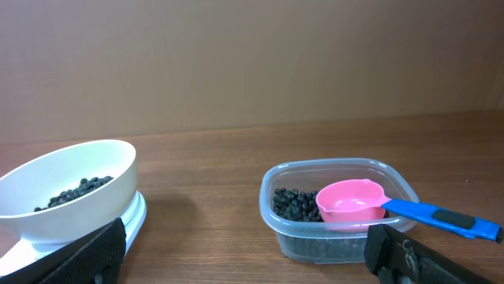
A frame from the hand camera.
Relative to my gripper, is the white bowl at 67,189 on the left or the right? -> left
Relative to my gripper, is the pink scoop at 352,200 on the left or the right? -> right
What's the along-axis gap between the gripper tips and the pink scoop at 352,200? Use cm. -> 16.8
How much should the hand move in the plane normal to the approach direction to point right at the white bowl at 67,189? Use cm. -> left 27.3, then down 15.1
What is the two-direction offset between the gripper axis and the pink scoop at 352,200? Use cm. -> right 11.8, then down 11.3
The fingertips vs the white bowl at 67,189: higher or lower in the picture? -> lower
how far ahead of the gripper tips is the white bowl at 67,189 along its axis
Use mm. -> 239
